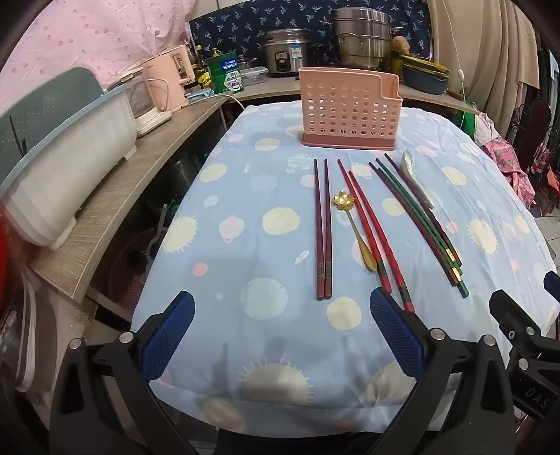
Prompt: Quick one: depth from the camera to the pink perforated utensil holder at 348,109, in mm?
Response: 314

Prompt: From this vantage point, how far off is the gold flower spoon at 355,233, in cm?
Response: 24.7

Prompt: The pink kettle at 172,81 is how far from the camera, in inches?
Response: 22.0

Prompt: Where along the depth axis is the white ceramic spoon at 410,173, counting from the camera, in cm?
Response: 29.3

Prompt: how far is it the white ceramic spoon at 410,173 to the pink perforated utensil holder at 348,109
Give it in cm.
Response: 14.9

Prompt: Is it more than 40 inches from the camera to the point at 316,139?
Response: no

